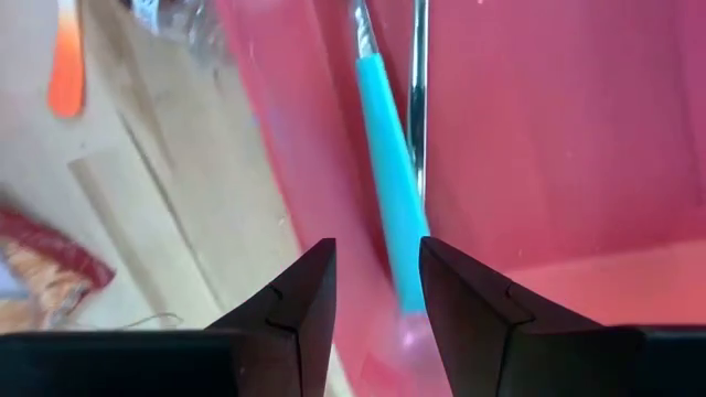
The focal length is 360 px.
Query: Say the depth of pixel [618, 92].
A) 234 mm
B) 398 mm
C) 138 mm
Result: C)
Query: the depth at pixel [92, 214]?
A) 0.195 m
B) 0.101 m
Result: A)
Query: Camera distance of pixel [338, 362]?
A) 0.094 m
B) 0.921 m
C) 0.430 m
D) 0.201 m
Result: D)
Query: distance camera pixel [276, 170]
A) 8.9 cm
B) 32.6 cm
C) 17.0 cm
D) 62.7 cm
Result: C)
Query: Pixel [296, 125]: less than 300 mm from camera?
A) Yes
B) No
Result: A)
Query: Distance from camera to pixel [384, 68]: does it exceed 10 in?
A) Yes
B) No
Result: B)
